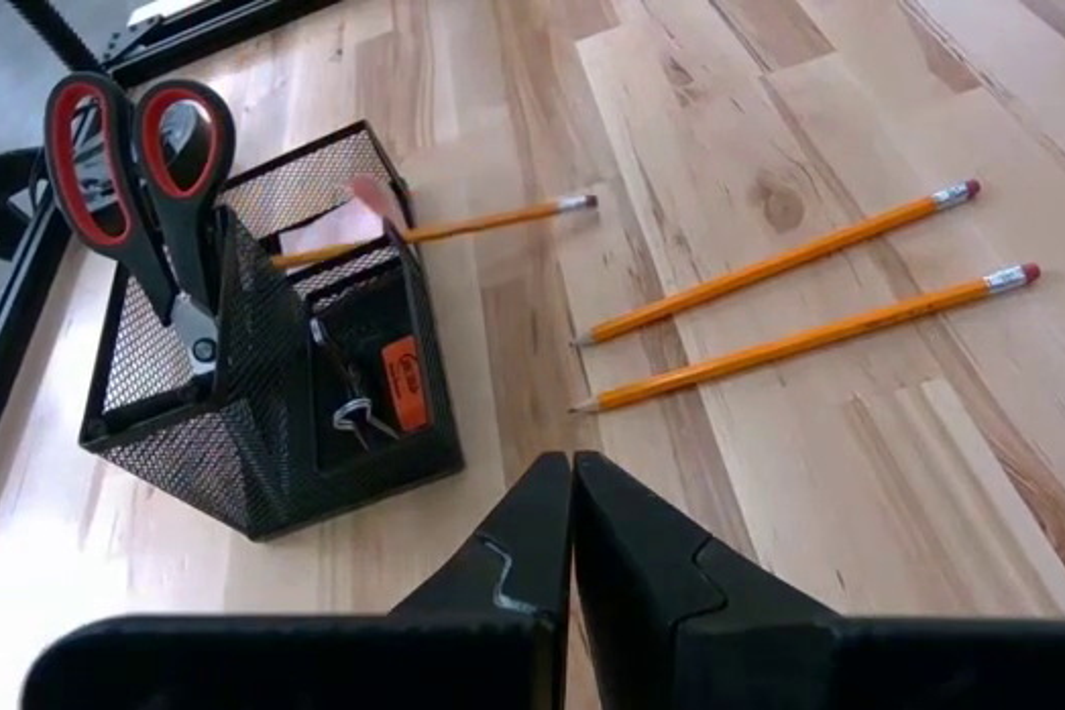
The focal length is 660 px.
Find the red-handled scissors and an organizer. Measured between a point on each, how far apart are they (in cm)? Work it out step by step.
Red-handled scissors: at (184, 296), depth ≈ 27.1 cm
Organizer: at (225, 436), depth ≈ 24.2 cm
Difference in the image plane ≈ 6.3 cm
Depth difference = 27.1 - 24.2 = 2.9 cm
Total distance = √(difference in the image plane² + depth difference²) = √(6.3² + 2.9²) = 6.9 cm
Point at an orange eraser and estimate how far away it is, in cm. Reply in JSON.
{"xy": [402, 352], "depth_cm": 32.8}
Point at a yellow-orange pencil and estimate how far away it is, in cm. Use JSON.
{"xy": [1017, 275], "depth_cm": 25.7}
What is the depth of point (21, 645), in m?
0.31
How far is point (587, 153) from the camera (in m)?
0.38
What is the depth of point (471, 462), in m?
0.29
